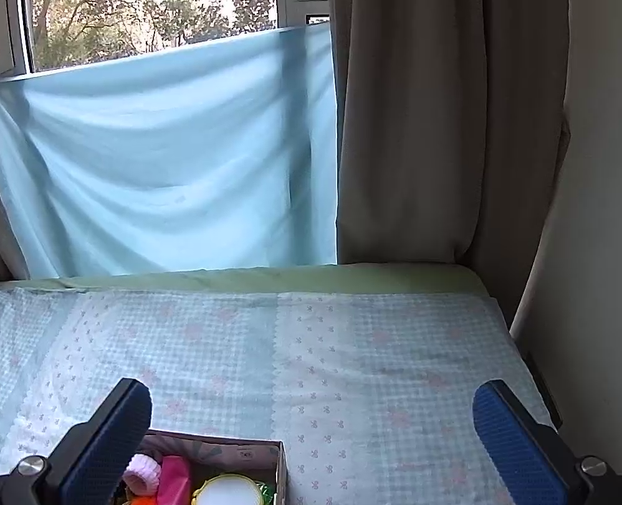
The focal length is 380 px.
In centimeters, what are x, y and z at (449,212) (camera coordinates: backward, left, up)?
(-92.2, -34.8, 10.3)

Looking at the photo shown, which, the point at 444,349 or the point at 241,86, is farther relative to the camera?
the point at 241,86

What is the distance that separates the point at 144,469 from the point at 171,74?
0.987 m

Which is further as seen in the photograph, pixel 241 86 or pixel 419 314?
pixel 241 86

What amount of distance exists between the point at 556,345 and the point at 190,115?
1.196m

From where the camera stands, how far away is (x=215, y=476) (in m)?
0.552

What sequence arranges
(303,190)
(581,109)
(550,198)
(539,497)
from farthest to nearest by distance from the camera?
(303,190) → (550,198) → (581,109) → (539,497)

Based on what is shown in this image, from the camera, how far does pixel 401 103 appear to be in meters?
0.802

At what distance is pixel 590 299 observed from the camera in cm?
69.6

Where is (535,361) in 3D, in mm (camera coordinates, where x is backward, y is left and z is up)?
(-930, -644, -303)

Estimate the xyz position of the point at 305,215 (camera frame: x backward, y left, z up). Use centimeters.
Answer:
(-122.3, 1.7, 11.8)

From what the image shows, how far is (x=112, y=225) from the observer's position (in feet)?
3.987

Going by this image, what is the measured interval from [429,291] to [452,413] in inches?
14.43

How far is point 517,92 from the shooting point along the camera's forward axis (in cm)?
75.4

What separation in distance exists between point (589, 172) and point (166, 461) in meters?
1.022

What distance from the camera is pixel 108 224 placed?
47.73 inches

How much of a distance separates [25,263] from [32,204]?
227 mm

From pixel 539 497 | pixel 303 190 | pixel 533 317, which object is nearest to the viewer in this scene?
pixel 539 497

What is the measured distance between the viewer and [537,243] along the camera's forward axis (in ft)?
3.001

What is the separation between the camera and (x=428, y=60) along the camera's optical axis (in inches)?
28.00

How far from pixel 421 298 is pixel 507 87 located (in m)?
0.561

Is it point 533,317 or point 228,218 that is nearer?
point 533,317

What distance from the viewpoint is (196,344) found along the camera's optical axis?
82.6 centimetres
